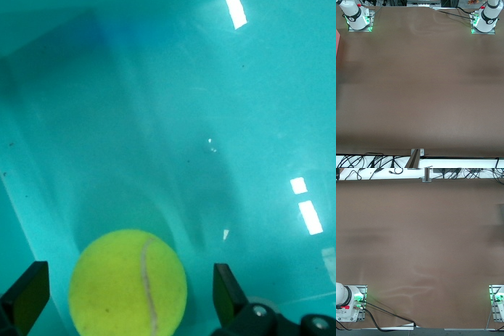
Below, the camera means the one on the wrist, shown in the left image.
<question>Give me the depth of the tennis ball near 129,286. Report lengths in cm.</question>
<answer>13.7 cm or so.</answer>
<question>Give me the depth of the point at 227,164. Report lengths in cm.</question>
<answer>17.1 cm or so.</answer>
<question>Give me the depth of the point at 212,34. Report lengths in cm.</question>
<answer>16.2 cm or so.</answer>
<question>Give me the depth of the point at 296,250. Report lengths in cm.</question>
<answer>17.2 cm or so.</answer>
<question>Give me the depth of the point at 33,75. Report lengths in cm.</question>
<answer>18.2 cm or so.</answer>
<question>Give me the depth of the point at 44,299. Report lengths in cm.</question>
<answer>14.1 cm or so.</answer>
